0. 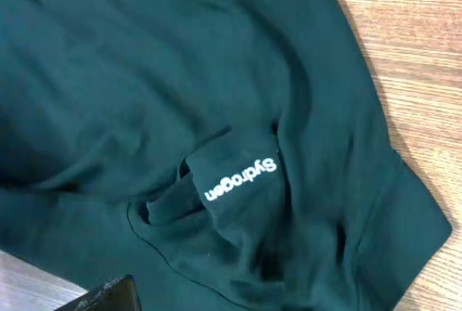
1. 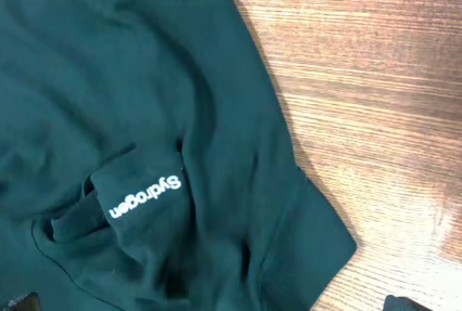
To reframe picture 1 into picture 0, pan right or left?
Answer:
left
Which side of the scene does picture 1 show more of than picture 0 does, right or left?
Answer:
right
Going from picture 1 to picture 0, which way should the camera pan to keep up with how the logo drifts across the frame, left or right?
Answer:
right
